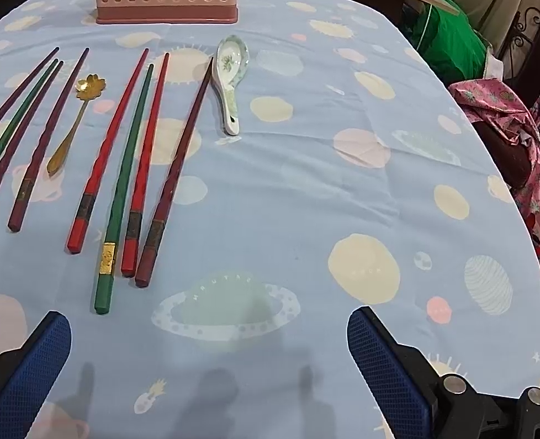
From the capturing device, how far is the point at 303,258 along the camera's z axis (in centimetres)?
19.7

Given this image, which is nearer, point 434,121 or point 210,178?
point 210,178

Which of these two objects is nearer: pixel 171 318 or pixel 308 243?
pixel 171 318

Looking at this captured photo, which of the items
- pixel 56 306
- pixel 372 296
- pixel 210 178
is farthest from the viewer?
pixel 210 178

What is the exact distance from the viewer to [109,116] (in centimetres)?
24.2

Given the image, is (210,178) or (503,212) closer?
(210,178)

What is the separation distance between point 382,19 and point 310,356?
1.933 ft

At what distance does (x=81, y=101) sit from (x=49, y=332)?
23.6cm

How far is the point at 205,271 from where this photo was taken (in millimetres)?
182

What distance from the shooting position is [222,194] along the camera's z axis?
214 mm

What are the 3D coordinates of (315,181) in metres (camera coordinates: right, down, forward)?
(0.031, -0.026, 0.234)

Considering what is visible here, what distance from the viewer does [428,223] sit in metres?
0.232

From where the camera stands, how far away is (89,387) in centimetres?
13.2

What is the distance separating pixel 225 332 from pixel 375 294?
0.295 feet

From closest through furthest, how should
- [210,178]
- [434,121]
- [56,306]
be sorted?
[56,306] → [210,178] → [434,121]

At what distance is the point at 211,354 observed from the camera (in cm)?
15.5

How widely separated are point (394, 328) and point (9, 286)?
0.726ft

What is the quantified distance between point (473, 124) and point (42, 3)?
1.174 meters

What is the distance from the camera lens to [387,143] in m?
0.275

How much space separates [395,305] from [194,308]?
115 mm

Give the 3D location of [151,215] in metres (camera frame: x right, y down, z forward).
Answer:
(-0.071, -0.003, 0.196)

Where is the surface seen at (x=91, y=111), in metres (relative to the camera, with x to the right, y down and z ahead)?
(-0.143, -0.090, 0.244)

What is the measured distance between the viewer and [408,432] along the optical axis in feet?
0.235
